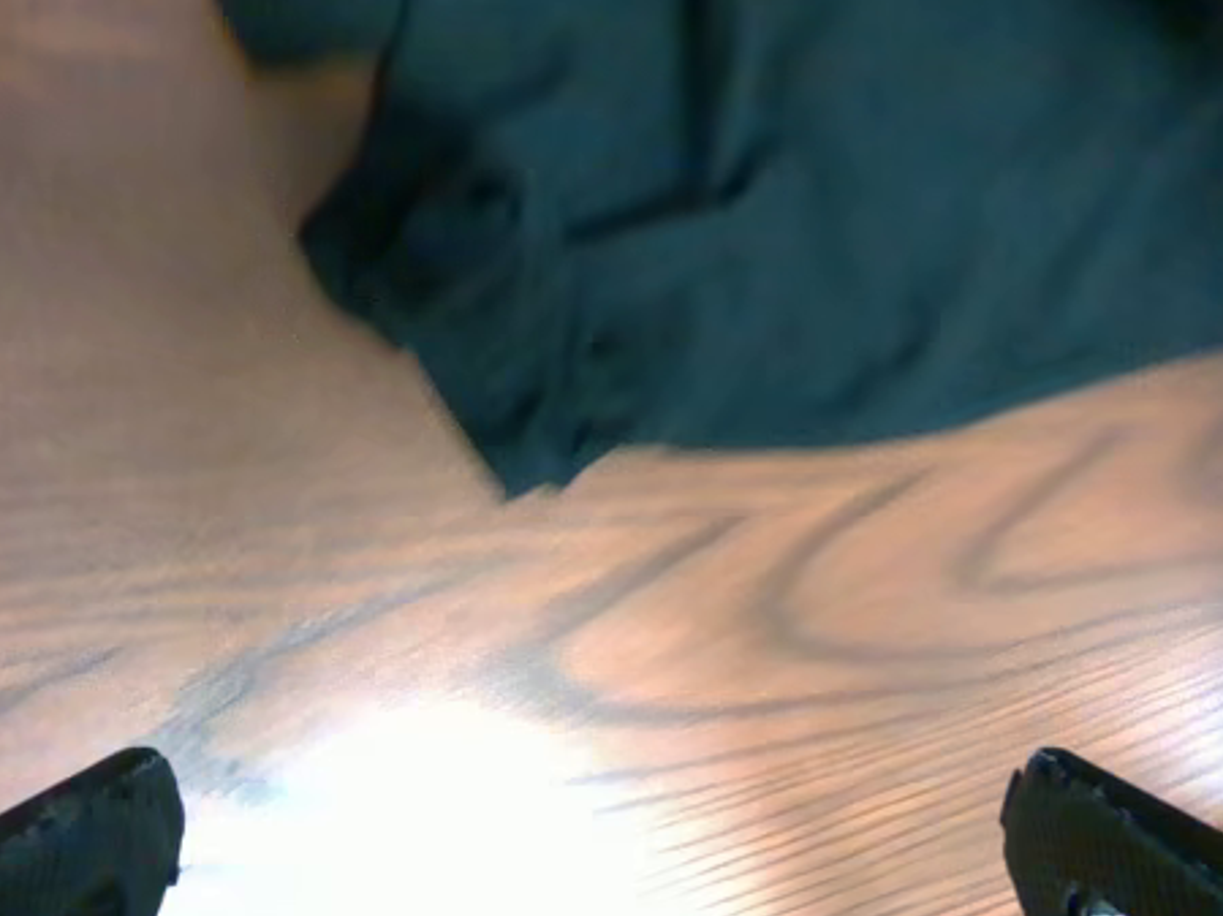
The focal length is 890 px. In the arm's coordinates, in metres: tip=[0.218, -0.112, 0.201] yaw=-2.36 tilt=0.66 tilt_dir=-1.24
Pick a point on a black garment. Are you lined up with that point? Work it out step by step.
Black garment: pixel (721, 221)
Spot straight below the gripper: (390, 661)
Offset right in the picture: about 0.113 m
Offset up in the picture: about 0.161 m
Picture right, in the arm's axes = (cos(yaw), sin(yaw)) = (cos(-2.36), sin(-2.36)) = (-0.710, -0.704)
Picture up, in the arm's axes = (-sin(yaw), cos(yaw)) = (0.704, -0.710)
Move = offset right * picture right + offset up * picture up = 0.113 * (-0.710, -0.704) + 0.161 * (0.704, -0.710) = (0.033, -0.194) m
New position = tip + move = (0.218, -0.112) + (0.033, -0.194) = (0.251, -0.306) m
Distance to move = sqrt(0.033^2 + (-0.194)^2) = 0.197 m
Lined up (within 0.02 m)? 0.197 >= 0.02, so no
